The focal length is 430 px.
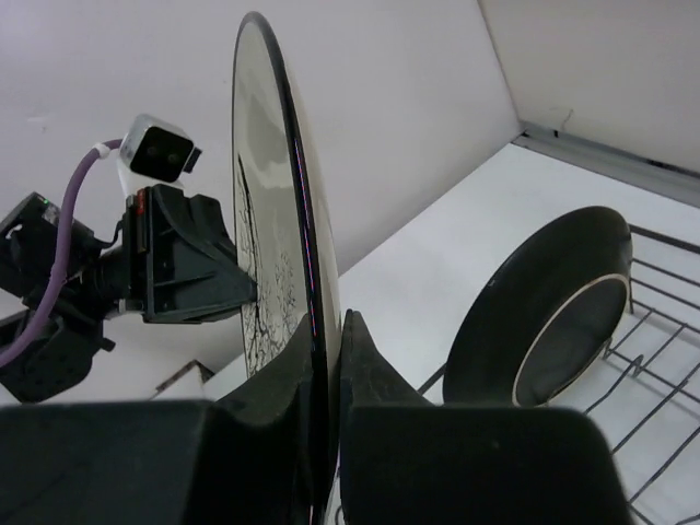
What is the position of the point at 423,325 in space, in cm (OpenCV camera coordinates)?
(9.8, 8.1, 58.9)

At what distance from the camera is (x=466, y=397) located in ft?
1.07

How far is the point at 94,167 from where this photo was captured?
0.58 meters

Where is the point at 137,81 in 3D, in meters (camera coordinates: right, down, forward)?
(-0.276, -0.237, 0.550)

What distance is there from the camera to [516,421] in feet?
0.11

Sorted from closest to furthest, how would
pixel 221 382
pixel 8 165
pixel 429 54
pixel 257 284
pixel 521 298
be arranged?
1. pixel 257 284
2. pixel 521 298
3. pixel 8 165
4. pixel 429 54
5. pixel 221 382

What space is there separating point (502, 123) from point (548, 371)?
1.784ft

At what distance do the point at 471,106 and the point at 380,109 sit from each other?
16.8 cm

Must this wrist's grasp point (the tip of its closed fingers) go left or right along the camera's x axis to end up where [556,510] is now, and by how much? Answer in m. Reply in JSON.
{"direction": "right", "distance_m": 0.019}

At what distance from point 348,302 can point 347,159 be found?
231 mm

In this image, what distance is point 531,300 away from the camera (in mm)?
296

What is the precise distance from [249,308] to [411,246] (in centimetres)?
46.1

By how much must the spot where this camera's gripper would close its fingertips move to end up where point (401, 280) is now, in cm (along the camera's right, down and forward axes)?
(8.2, 0.4, 51.8)

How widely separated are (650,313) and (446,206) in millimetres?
356

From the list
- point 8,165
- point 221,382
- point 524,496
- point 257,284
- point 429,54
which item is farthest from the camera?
point 221,382

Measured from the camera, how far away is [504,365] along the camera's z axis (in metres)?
0.31

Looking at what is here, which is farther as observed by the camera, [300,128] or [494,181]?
[494,181]

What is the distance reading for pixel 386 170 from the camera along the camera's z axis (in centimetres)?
73.1

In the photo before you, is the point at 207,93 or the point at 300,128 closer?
the point at 300,128

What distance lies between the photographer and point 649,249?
497 millimetres

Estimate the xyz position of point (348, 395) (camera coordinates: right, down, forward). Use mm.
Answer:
(-1, 23, 77)

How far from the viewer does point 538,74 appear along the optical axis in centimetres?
67.6

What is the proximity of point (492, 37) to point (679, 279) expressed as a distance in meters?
0.47

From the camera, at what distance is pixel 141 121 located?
333 millimetres

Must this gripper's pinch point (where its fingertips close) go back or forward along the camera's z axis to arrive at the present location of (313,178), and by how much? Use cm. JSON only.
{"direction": "back", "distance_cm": 3.7}

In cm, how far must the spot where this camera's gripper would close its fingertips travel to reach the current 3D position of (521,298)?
18.9

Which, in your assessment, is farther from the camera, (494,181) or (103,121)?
(494,181)
